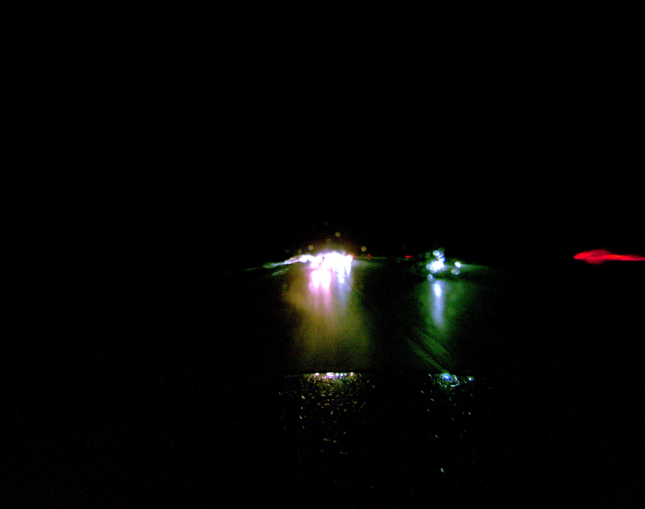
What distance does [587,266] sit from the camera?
12124 millimetres

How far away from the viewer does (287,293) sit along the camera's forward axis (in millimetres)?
10100

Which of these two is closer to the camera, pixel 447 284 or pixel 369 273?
pixel 447 284

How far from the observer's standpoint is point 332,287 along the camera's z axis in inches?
448

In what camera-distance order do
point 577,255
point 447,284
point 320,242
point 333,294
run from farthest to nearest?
point 320,242
point 577,255
point 447,284
point 333,294

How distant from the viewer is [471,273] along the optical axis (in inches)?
634

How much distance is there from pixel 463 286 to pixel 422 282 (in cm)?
217

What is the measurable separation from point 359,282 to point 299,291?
413 centimetres

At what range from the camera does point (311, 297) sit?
905cm

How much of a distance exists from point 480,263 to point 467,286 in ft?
40.7

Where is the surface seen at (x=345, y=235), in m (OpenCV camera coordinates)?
(7.23, -7.19, 76.60)

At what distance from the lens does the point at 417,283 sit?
1183cm

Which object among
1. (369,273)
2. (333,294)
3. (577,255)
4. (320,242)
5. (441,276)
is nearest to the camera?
(333,294)

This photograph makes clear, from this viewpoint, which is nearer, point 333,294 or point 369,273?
point 333,294

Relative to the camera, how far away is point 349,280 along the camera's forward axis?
14.7 metres

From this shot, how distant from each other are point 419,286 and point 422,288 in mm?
561

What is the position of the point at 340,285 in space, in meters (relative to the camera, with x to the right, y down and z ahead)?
(0.88, 1.54, 12.35)

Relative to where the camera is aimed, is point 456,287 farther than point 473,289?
Yes

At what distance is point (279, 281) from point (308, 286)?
3.52 metres

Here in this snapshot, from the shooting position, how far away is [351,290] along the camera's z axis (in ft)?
34.6

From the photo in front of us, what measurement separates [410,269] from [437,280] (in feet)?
14.6

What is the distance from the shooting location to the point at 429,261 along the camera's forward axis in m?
16.2

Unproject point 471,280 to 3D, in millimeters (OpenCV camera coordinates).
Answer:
(8140, 1286, 12485)
